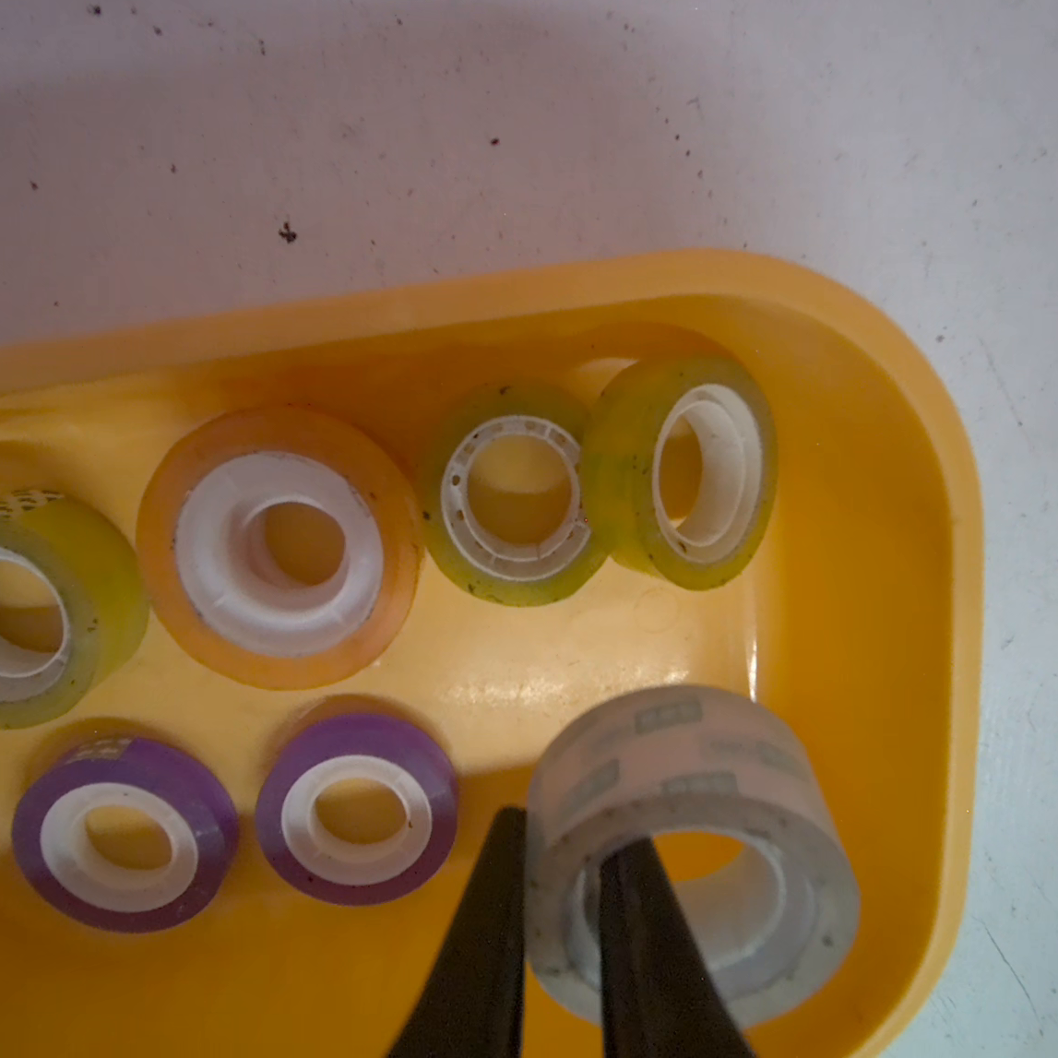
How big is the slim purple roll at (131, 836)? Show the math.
Actual size ~ 5.3 cm
Endpoints: (30, 789), (223, 880)
Apparent size = sqrt((223 - 30)**2 + (880 - 789)**2) = 213 px
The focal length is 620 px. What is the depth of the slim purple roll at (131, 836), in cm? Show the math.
Depth = focal length * actual size / apparent size = 620 * 5.3 / 213 = 15.4 cm
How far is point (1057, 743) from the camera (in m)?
0.191
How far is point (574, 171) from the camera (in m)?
0.140
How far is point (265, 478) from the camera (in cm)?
12.1
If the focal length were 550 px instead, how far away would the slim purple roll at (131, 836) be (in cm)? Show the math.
Depth = focal length * actual size / apparent size = 550 * 5.3 / 213 = 13.7 cm
